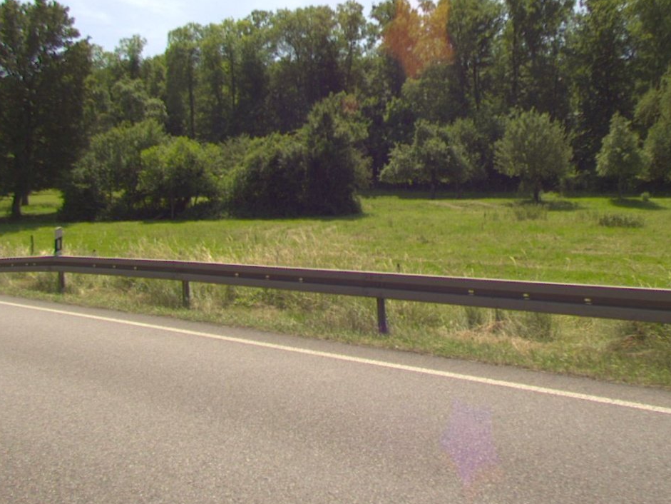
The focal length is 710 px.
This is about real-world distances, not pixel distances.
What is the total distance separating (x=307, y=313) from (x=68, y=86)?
172ft

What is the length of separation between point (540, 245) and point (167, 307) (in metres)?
22.3

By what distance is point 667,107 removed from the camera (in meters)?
67.8

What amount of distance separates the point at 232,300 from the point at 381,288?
17.0 ft

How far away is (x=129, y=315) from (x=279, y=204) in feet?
135

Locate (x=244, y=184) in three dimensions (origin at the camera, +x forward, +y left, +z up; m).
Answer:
(52.08, 6.60, 4.80)

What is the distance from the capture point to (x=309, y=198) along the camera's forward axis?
5484cm

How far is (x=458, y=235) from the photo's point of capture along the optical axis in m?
35.5

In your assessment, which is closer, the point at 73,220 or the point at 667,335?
the point at 667,335

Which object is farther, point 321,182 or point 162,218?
point 162,218

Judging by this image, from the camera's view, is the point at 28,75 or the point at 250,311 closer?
the point at 250,311

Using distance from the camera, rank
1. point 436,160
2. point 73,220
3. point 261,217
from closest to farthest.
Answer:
1. point 261,217
2. point 73,220
3. point 436,160

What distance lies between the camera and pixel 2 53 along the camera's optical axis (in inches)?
2218

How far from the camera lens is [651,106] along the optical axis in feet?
219

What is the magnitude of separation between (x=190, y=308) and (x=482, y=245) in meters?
21.5

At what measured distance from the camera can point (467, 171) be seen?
7082 centimetres

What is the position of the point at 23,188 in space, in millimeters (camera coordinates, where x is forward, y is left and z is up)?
(56983, 24605, 4934)

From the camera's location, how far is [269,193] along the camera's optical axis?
5193 centimetres

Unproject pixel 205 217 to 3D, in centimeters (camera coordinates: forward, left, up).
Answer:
(5247, 950, 249)

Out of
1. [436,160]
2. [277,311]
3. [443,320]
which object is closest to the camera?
[443,320]

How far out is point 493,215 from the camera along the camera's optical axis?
5106cm

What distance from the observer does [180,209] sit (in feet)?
184

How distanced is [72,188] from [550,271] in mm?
39930
